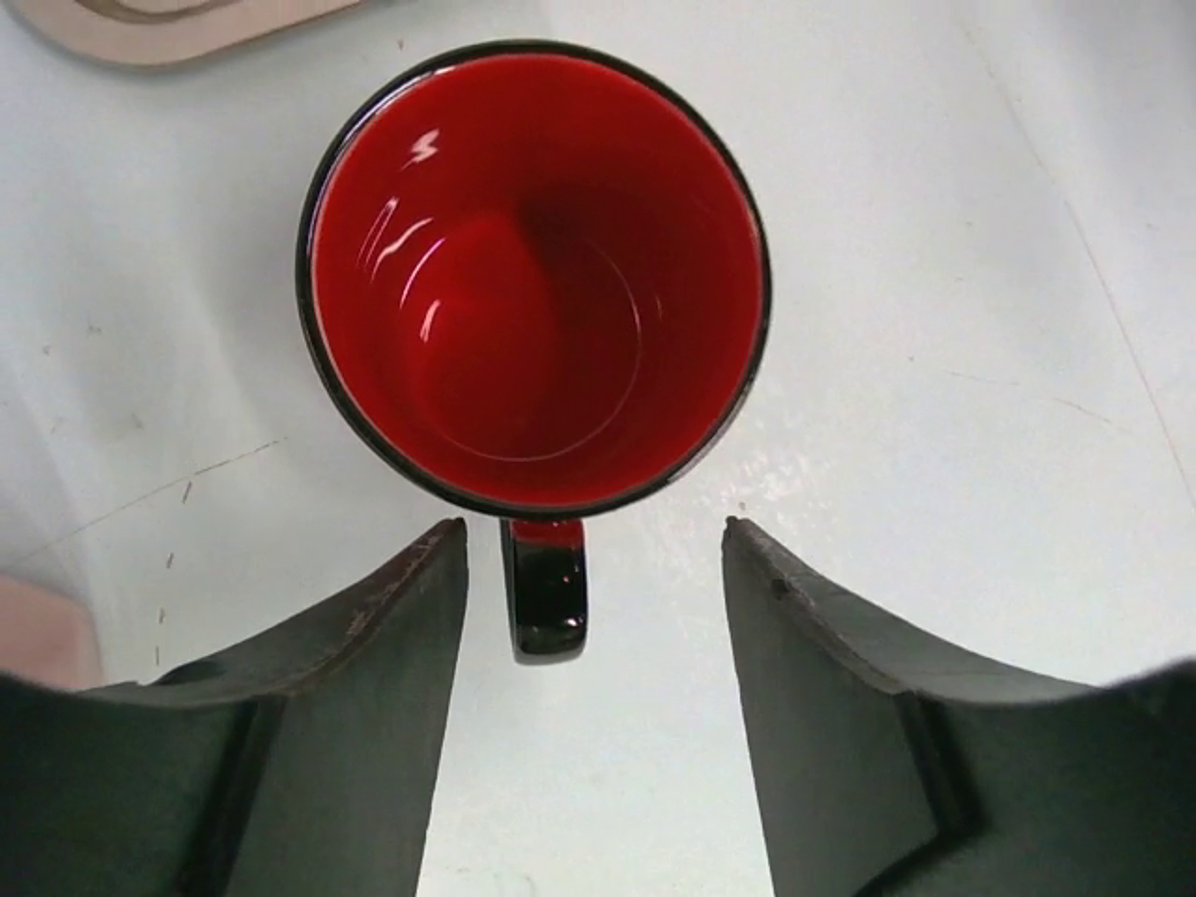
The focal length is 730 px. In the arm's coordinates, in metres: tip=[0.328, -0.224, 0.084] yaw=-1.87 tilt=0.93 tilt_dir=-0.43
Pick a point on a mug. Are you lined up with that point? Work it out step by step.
Mug: pixel (542, 281)
Where the gripper would land if lowered straight down: (595, 541)
Error right in the picture: about -0.006 m
Error up in the picture: about 0.066 m
Picture right, in the arm's axes = (cos(yaw), sin(yaw)) = (cos(-1.87), sin(-1.87)) = (-0.295, -0.956)
Picture up, in the arm's axes = (-sin(yaw), cos(yaw)) = (0.956, -0.295)
Move = error right * picture right + error up * picture up = -0.006 * (-0.295, -0.956) + 0.066 * (0.956, -0.295) = (0.065, -0.014) m
Goal = tip + move = (0.328, -0.224) + (0.065, -0.014) = (0.393, -0.238) m
Distance to move = sqrt(0.065^2 + (-0.014)^2) = 0.066 m
Lined up (within 0.02 m)? 0.066 >= 0.02, so no
